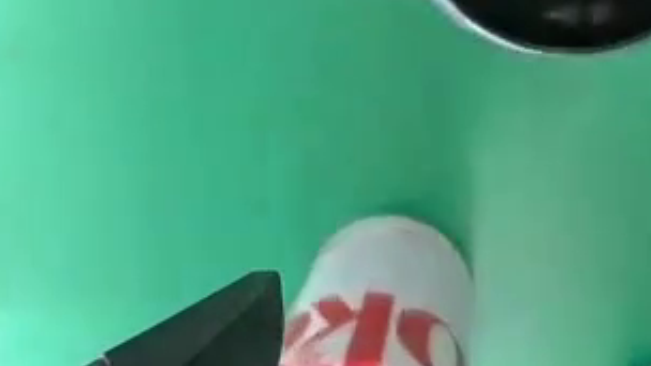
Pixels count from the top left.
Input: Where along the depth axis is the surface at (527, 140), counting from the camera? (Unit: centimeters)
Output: 25.1 centimeters.
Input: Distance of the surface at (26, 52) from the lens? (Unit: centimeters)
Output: 27.9 centimeters.
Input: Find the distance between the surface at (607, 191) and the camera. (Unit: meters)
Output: 0.251 meters.
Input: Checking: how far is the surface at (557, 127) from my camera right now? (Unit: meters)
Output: 0.247 meters.
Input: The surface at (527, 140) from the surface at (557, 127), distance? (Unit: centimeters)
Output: 1.2 centimeters.
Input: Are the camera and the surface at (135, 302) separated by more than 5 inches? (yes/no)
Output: Yes.
